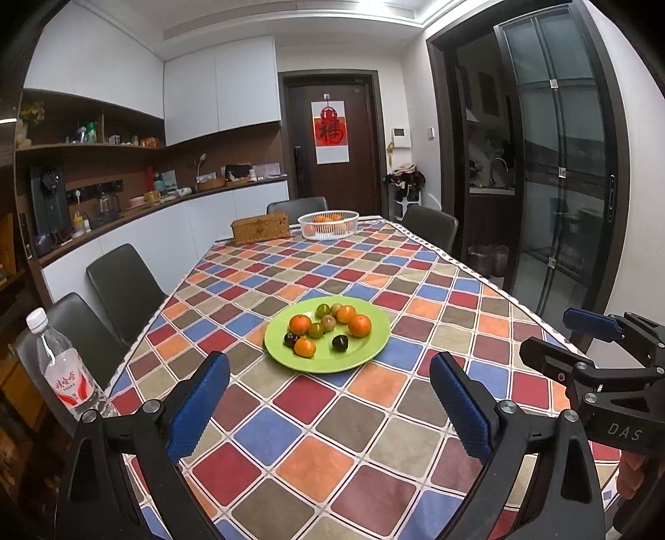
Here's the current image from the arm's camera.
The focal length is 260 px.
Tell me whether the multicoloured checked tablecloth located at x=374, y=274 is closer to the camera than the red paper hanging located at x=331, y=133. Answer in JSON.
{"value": true}
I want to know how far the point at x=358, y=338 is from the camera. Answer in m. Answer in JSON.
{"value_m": 0.43}
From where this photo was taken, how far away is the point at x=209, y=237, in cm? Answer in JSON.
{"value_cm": 201}
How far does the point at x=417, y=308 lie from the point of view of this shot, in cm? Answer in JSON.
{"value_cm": 51}
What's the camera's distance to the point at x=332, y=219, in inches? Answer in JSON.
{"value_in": 44}
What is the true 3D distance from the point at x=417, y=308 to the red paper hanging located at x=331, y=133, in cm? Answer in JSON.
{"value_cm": 234}
